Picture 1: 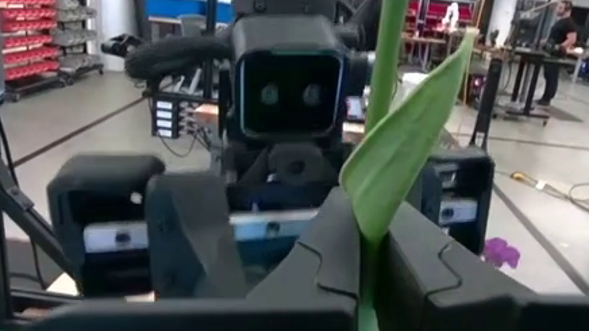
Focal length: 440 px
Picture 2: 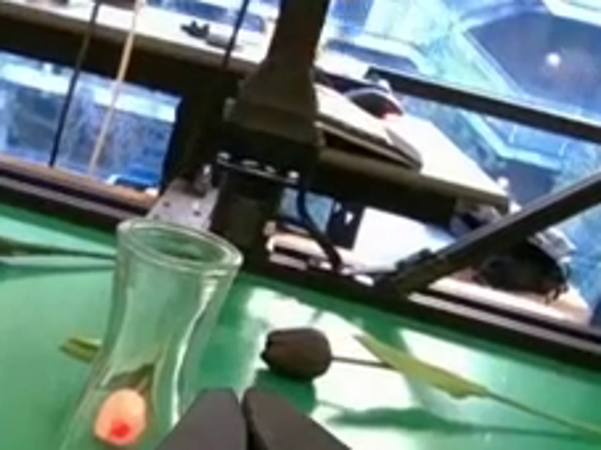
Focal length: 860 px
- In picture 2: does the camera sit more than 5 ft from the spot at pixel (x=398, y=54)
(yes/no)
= yes
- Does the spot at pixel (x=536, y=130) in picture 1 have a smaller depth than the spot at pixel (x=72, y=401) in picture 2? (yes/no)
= no
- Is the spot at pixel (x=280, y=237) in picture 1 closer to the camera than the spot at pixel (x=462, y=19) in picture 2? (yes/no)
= yes
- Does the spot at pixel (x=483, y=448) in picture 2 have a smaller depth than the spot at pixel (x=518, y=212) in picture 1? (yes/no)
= yes
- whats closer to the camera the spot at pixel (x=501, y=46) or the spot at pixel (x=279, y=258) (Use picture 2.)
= spot at pixel (x=279, y=258)
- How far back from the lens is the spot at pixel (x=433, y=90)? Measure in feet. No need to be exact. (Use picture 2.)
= 11
